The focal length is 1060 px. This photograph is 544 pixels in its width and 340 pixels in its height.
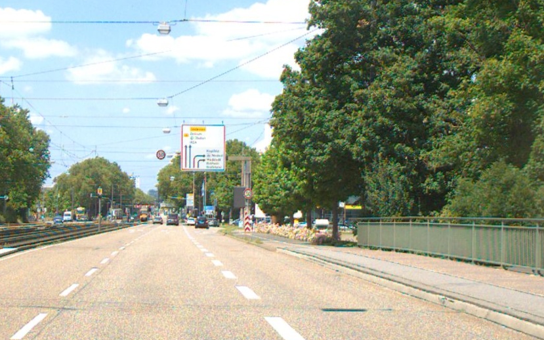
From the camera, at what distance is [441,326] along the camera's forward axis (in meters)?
14.6

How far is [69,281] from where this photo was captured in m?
21.8

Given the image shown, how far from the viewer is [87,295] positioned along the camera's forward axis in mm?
18354

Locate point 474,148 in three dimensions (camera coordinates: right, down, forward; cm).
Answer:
(780, -78, 4200)

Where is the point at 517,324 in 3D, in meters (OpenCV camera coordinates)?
(3.32, 2.01, 14.74)

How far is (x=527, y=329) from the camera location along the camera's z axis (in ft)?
46.7

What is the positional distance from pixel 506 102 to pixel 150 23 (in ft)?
43.3

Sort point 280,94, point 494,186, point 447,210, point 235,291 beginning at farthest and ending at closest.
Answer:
point 280,94
point 447,210
point 494,186
point 235,291

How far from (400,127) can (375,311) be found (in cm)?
2799

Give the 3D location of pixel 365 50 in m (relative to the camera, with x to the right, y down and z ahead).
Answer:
(3.95, -4.87, 46.16)

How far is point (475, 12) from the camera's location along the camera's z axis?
39284 mm

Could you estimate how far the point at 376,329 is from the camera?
1409 cm

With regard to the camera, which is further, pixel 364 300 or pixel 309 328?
pixel 364 300

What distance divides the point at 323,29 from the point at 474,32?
632 centimetres

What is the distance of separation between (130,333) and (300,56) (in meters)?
39.7

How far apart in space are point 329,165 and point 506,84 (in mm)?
14124

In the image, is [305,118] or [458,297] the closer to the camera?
[458,297]

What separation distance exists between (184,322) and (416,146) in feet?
102

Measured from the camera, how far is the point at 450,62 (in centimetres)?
4509

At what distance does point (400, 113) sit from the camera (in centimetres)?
4469

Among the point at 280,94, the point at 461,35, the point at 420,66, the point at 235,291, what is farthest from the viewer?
the point at 280,94

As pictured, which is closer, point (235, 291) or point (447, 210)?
point (235, 291)

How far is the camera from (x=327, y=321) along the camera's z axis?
15.0m
